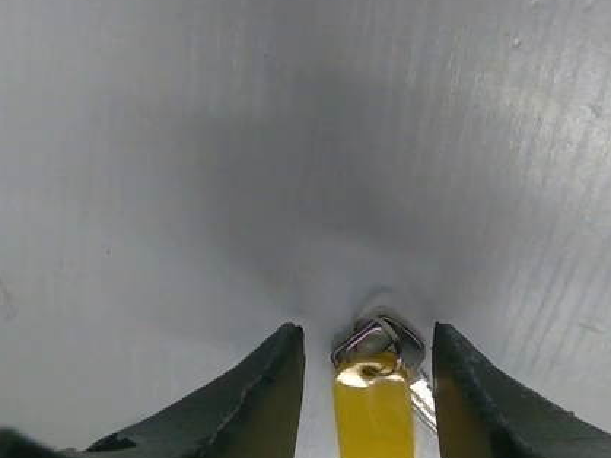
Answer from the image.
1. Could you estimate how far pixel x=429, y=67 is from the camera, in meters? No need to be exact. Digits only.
0.13
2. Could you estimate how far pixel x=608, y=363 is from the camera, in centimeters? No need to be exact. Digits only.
15
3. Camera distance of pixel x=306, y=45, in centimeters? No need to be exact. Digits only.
14
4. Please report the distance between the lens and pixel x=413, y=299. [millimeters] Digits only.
151
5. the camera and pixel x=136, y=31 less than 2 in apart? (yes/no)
No
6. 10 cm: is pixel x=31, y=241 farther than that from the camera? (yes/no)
Yes
